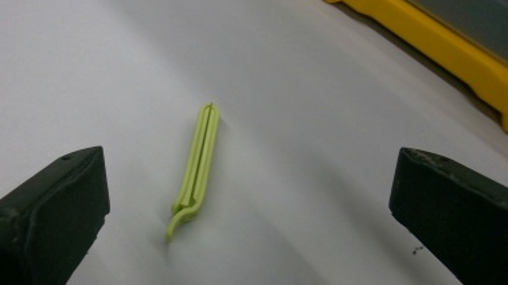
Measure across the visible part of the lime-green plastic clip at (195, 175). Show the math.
Real size ≈ 5.7 cm
Edge pixels: (183, 223), (215, 106)
Size in pixels = √((215 - 183)² + (223 - 106)²) = 121 px
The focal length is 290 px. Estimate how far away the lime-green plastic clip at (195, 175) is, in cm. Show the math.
Depth = focal length · real size / size in pixels = 290 · 5.7 / 121 = 13.7 cm
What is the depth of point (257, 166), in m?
0.145
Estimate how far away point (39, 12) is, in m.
0.180
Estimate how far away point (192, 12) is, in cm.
19.9
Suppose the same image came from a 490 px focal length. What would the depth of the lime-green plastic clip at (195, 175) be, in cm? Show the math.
Depth = focal length · real size / size in pixels = 490 · 5.7 / 121 = 23.1 cm
